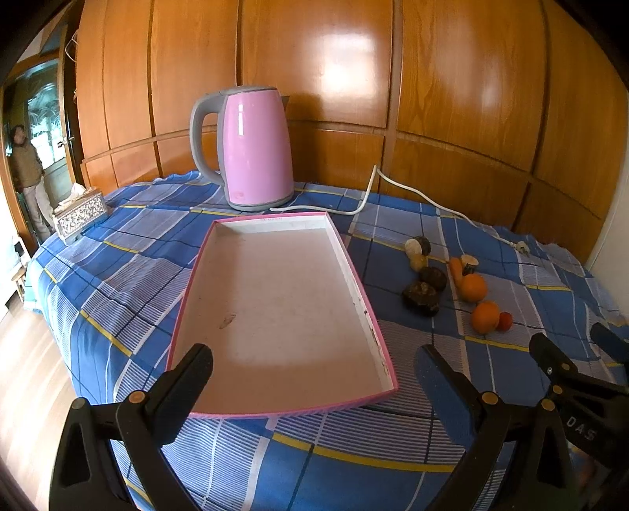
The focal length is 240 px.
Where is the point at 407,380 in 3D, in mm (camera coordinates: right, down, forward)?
(90, 102, 203)

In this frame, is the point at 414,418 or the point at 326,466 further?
the point at 414,418

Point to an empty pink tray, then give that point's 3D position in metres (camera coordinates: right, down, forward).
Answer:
(275, 299), at (-0.043, 0.029, 0.278)

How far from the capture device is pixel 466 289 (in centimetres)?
28.0

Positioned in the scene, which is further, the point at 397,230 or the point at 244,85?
the point at 244,85

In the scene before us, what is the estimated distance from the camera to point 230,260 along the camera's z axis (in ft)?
1.088

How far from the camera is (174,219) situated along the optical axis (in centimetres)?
45.1

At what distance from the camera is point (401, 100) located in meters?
0.406

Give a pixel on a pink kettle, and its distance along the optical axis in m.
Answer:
(256, 149), 0.388 m

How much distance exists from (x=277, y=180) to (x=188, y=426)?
0.422 metres

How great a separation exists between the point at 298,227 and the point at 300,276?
0.391 ft

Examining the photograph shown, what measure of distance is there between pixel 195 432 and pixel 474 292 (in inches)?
14.09

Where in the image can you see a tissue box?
[81,214]

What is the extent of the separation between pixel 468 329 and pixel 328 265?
0.205 m

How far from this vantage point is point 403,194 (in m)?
0.531

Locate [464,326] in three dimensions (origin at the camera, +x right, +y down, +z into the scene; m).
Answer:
(0.192, 0.066, 0.259)

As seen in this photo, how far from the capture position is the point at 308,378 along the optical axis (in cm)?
20.3

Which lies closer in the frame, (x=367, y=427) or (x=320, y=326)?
(x=367, y=427)

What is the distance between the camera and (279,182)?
446 millimetres

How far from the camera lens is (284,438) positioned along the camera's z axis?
162 mm

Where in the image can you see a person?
(28, 177)
